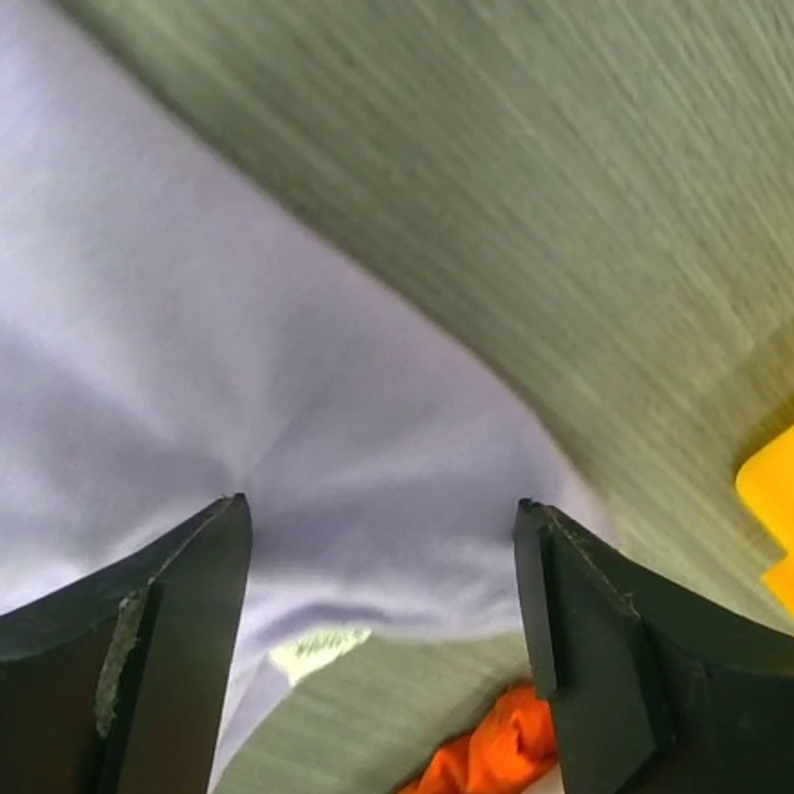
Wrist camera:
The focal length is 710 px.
### How far to the side of the end effector does the cloth near [493, 762] lie? Reply in plain English.
Lining my fingers up with the cloth near [493, 762] takes a sideways move of 1.3 inches right.

### What's the camera's distance to the cloth near [493, 762]? Reply in plain English.
Along the camera's viewing axis, the cloth near [493, 762] is 8.5 inches out.

